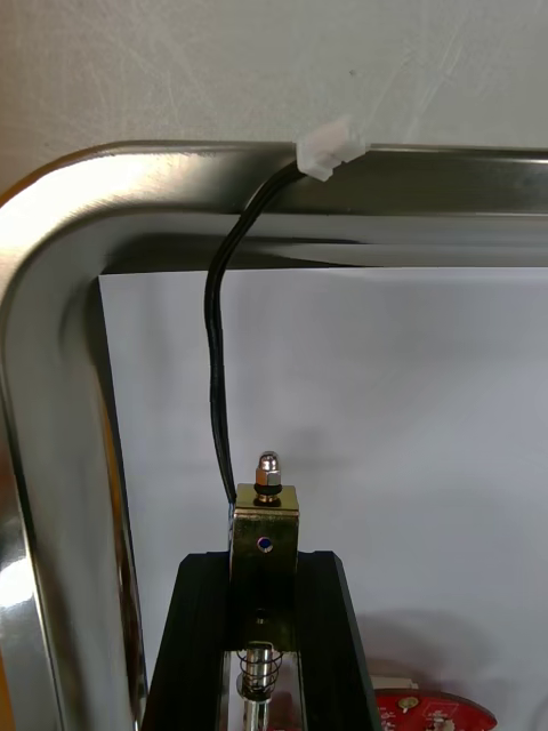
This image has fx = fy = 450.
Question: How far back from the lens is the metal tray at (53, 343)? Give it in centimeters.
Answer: about 9.2 centimeters

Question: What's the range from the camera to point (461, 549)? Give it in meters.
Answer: about 0.137 meters

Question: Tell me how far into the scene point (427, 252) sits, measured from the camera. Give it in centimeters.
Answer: about 10.9 centimeters

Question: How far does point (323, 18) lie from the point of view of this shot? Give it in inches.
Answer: about 3.8 inches

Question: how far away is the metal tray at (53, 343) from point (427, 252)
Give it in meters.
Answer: about 0.088 meters

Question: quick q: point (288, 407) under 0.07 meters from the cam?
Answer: no

